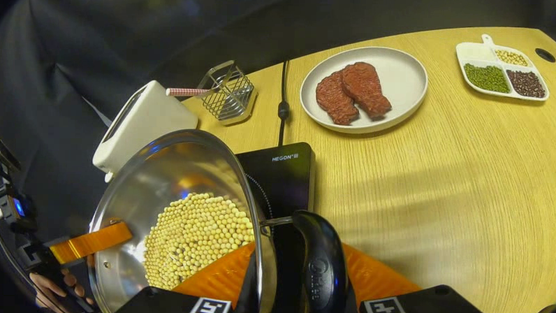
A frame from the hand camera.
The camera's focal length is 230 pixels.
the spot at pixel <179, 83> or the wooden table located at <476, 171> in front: wooden table located at <476, 171>
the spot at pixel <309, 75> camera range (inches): 14.1
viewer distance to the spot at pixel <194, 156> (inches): 8.0
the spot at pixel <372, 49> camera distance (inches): 13.3
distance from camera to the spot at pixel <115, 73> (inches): 19.4
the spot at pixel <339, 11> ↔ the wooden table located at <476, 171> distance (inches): 16.6
